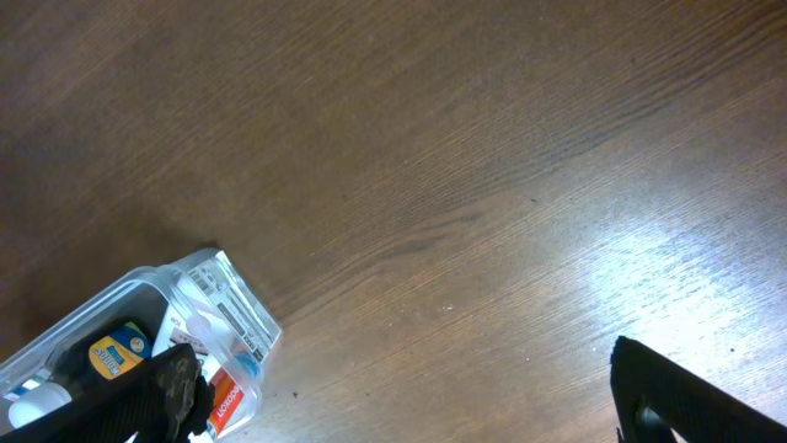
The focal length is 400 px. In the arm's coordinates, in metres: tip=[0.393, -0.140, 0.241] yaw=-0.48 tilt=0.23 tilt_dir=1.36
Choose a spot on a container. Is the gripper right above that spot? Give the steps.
Container: pixel (198, 287)
Spot straight below the gripper: (409, 201)
Offset right in the picture ≈ -0.155 m
Offset up in the picture ≈ -0.057 m
Picture right, in the arm's axes = (cos(yaw), sin(yaw)) = (cos(-0.48), sin(-0.48)) = (0.887, -0.462)
Picture up, in the arm's axes = (-sin(yaw), cos(yaw)) = (0.462, 0.887)
Move = offset right · picture right + offset up · picture up = -0.155 · (0.887, -0.462) + (-0.057) · (0.462, 0.887) = (-0.164, 0.021) m
New position = tip + move = (0.393, -0.140) + (-0.164, 0.021) = (0.229, -0.119) m
Distance to move = √((-0.164)² + 0.021²) = 0.165 m
Lined up (within 0.02 m)? 0.165 ≥ 0.02, so no
